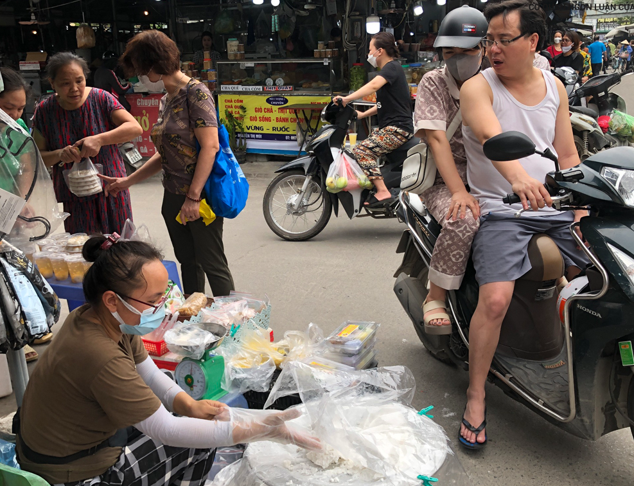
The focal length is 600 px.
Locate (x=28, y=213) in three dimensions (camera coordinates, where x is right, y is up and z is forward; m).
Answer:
(-1.16, 0.12, 2.43)

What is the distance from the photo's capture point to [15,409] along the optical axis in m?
3.09

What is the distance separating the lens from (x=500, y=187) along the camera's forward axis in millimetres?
2707

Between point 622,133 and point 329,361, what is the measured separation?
19.0 feet

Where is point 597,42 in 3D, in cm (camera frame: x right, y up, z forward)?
(730, 522, 1570)

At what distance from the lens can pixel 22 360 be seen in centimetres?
266

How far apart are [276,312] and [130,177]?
1348mm

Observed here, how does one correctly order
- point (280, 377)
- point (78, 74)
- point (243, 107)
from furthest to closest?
point (243, 107) → point (78, 74) → point (280, 377)

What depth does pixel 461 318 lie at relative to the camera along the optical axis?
2.85 m

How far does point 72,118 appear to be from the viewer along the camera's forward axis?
3.55 metres

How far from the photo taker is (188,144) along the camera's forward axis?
10.8ft

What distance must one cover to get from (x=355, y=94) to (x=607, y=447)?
3.52 meters

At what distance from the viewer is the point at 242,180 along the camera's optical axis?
349 centimetres

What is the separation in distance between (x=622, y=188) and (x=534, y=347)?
900mm

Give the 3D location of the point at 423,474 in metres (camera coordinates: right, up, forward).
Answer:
(0.33, -0.71, 1.86)

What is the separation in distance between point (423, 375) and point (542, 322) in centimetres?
81

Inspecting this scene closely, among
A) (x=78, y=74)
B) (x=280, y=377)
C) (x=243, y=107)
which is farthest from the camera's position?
(x=243, y=107)

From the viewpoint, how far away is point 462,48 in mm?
2853

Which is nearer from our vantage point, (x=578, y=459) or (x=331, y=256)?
(x=578, y=459)

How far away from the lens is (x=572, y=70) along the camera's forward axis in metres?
7.23

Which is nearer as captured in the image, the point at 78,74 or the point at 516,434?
the point at 516,434

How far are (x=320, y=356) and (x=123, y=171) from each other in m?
1.86

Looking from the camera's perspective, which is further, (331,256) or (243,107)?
(243,107)
